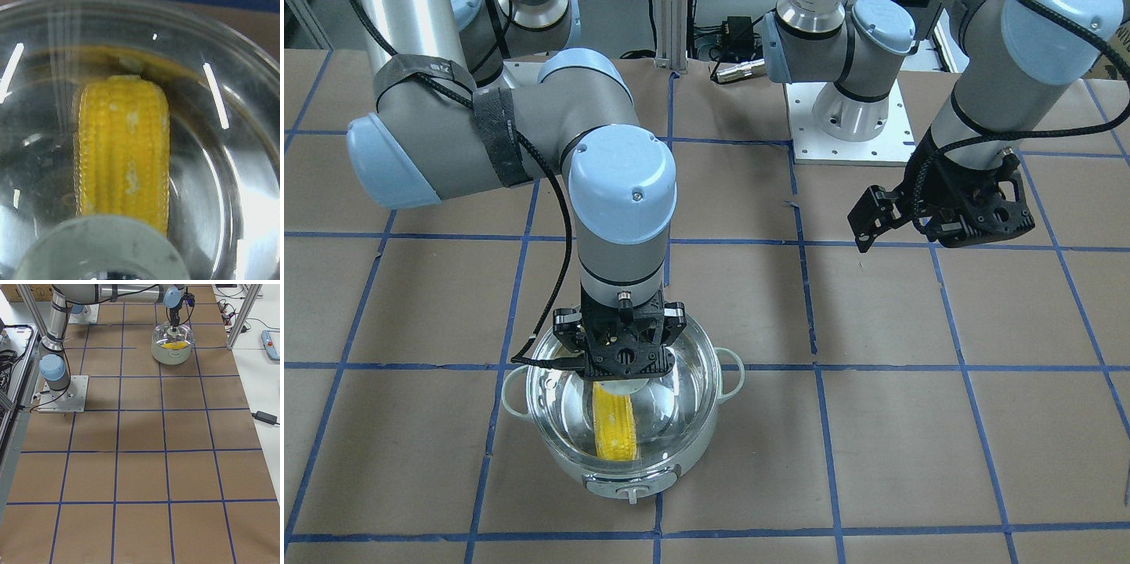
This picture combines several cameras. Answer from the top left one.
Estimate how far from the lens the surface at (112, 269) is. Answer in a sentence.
From the viewpoint of this photo, the surface at (112, 269) is 15.1 centimetres away.

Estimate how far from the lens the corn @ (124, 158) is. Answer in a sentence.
From the viewpoint of this photo, the corn @ (124, 158) is 23.9 centimetres away.

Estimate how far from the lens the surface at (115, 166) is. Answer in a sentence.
From the viewpoint of this photo, the surface at (115, 166) is 23.9 centimetres away.

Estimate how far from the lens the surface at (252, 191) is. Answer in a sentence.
From the viewpoint of this photo, the surface at (252, 191) is 25.1 centimetres away.

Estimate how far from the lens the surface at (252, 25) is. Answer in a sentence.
From the viewpoint of this photo, the surface at (252, 25) is 34.7 centimetres away.

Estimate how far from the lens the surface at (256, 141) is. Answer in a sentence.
From the viewpoint of this photo, the surface at (256, 141) is 23.8 centimetres away.

